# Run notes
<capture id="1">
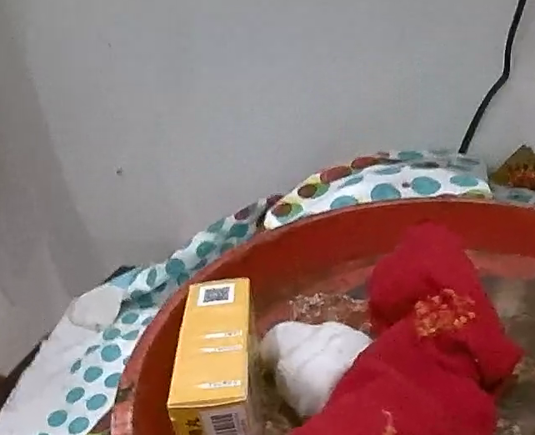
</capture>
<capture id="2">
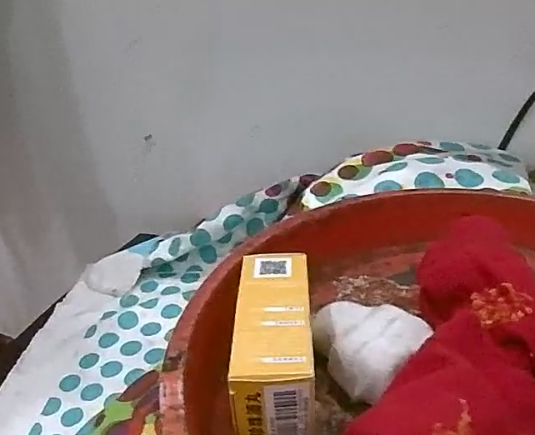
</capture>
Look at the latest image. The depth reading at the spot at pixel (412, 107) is 508 millimeters.
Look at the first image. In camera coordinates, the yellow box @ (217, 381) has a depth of 183 millimeters.
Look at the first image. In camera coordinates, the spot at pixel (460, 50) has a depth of 452 millimeters.
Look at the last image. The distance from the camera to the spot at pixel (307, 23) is 526 millimeters.
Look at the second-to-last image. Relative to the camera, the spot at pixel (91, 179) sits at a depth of 730 millimeters.
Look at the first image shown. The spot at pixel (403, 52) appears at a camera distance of 478 millimeters.
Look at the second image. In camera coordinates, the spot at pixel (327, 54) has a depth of 529 millimeters.
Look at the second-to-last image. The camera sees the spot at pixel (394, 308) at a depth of 248 millimeters.
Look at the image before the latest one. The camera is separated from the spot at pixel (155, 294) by 628 millimeters.
